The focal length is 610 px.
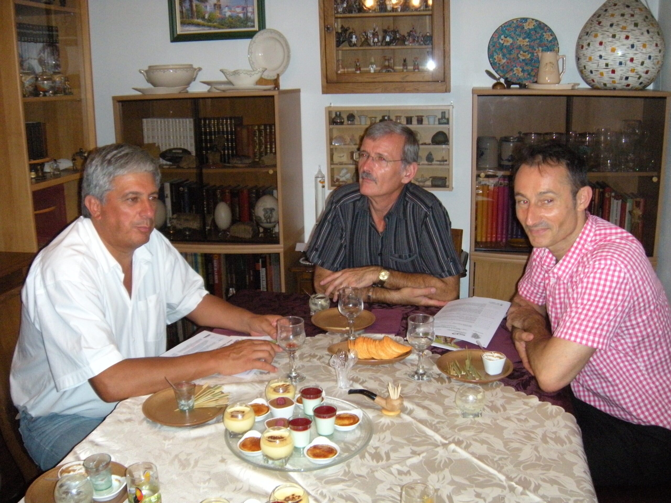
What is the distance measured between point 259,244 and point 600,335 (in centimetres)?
249

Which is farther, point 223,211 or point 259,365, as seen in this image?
point 223,211

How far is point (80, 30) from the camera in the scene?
3.70m

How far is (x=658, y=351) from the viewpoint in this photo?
1826 mm

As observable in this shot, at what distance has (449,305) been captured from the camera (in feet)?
7.40

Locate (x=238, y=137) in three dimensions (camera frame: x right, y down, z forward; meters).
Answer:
(-0.60, -0.70, 3.79)

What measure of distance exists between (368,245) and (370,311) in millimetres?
668

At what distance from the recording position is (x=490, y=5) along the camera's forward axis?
362 cm

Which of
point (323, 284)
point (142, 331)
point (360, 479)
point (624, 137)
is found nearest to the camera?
point (360, 479)

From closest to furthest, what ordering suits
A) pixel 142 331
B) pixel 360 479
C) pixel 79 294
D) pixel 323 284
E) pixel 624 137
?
pixel 360 479 → pixel 79 294 → pixel 142 331 → pixel 323 284 → pixel 624 137

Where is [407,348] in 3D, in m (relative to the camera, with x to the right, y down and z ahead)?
(0.22, 0.29, 1.85)

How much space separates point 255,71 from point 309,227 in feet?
3.51

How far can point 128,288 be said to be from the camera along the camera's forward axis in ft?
6.82

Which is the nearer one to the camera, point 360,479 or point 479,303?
point 360,479

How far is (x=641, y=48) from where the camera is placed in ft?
10.5

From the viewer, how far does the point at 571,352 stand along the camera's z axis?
1627mm

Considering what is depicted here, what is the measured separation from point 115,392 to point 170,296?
0.62 meters

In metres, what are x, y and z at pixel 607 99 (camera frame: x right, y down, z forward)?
(1.51, -0.84, 3.40)

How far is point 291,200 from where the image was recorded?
3877mm

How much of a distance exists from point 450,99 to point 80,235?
254 centimetres

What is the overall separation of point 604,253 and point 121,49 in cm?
353

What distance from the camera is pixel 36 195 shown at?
11.3 feet

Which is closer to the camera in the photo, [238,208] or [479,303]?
[479,303]
